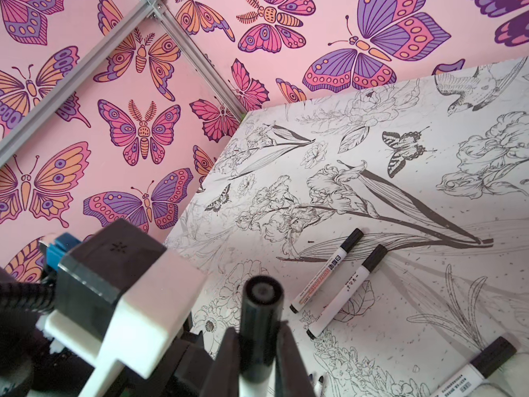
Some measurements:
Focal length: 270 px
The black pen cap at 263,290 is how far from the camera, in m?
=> approx. 0.082 meters
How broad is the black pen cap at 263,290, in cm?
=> approx. 1.2 centimeters
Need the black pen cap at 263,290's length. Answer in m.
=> approx. 0.035 meters
